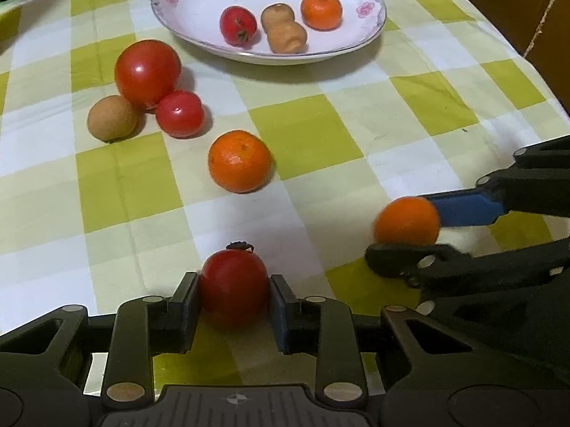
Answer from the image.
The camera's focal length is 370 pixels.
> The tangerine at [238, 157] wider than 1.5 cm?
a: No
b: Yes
b: Yes
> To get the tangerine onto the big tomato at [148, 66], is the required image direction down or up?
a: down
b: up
b: up
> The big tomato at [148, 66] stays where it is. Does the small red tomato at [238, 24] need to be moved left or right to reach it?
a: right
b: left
b: left
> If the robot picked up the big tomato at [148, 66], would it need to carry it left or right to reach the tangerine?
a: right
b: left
a: right
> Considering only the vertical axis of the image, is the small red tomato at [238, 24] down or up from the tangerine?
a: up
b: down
a: up
